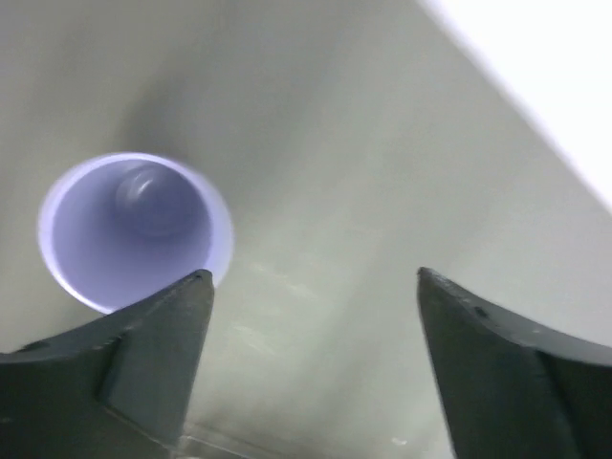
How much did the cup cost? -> The photo can't show what the cup cost.
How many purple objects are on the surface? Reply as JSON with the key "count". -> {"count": 1}
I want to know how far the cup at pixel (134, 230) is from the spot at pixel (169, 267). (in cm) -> 5.5
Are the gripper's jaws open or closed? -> The gripper's jaws are open, with a gap between them.
